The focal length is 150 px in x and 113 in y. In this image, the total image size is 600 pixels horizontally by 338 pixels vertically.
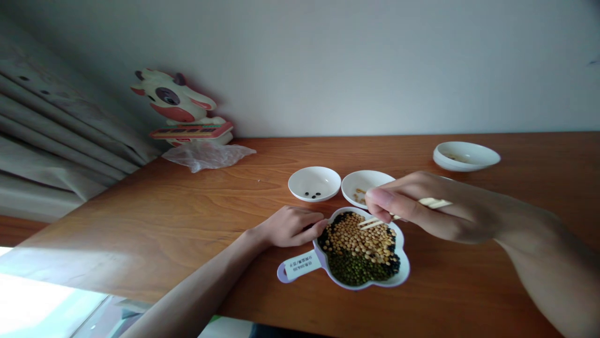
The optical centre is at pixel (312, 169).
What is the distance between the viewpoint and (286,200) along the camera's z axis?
34.9 cm

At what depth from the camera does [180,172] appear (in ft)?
1.61

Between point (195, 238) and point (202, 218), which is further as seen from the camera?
point (202, 218)

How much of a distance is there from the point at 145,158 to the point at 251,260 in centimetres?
64.9

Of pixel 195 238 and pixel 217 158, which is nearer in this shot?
pixel 195 238

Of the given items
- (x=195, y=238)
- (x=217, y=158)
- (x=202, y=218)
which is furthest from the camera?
(x=217, y=158)

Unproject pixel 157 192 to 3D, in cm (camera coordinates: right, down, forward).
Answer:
(-45.7, 9.0, 43.1)

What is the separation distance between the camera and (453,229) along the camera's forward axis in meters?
0.10

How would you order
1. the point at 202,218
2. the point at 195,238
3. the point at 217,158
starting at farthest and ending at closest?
1. the point at 217,158
2. the point at 202,218
3. the point at 195,238

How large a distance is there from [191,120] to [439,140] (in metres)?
0.84

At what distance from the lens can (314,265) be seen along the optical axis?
0.21m

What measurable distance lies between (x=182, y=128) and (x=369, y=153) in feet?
2.19

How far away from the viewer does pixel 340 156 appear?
0.46 metres

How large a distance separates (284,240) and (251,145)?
0.50 m

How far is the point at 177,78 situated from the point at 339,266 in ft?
2.28

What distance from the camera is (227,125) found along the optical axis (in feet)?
1.70

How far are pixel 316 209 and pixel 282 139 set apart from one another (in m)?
0.43

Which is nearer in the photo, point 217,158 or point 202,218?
point 202,218

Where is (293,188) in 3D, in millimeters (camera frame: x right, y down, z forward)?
(-43, 59, 349)

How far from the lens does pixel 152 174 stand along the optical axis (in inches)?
19.92

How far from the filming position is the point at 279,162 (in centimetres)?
47.6

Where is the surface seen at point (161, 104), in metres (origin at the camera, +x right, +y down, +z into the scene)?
(-0.468, -0.269, 0.454)

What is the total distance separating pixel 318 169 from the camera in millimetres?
345
